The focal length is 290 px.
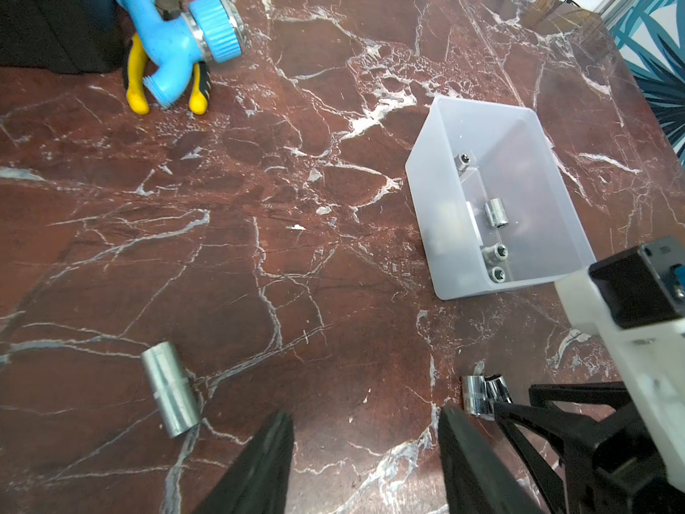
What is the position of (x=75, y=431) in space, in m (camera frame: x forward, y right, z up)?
(0.166, -0.141, -0.087)

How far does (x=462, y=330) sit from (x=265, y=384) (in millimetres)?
161

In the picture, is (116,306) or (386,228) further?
(386,228)

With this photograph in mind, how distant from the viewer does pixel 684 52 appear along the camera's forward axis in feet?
1.510

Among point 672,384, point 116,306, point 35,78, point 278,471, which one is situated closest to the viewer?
point 278,471

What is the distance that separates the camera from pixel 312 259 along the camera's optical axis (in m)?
0.228

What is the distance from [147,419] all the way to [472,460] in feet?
0.598

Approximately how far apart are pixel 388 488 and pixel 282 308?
0.437ft

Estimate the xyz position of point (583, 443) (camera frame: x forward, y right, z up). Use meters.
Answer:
(0.129, 0.115, -0.083)

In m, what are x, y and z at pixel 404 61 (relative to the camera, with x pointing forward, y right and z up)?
(0.330, 0.073, 0.214)

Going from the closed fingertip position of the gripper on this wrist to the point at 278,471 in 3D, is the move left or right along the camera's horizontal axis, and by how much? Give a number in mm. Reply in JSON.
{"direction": "left", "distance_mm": 25}

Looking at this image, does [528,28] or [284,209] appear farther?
[528,28]

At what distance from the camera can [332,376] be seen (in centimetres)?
20.4

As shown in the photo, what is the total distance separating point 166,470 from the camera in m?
0.169

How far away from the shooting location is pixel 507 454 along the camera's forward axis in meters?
0.216

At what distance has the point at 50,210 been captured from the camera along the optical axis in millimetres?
196

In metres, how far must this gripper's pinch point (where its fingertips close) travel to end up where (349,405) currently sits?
0.115

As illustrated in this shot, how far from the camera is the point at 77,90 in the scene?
22.4cm

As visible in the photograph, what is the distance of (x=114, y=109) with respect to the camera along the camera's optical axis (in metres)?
0.227

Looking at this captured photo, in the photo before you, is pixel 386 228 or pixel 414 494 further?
pixel 386 228

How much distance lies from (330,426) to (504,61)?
475 millimetres

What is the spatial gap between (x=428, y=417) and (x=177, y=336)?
0.181 meters

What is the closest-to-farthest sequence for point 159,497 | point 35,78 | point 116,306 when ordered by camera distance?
point 159,497 < point 116,306 < point 35,78

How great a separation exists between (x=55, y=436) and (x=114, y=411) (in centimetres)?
2.6

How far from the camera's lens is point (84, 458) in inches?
6.42

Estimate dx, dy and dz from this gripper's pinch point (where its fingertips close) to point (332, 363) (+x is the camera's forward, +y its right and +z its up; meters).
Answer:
(0.112, -0.014, -0.021)

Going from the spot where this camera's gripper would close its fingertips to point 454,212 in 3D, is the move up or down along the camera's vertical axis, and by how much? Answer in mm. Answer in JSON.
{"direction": "up", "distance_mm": 80}
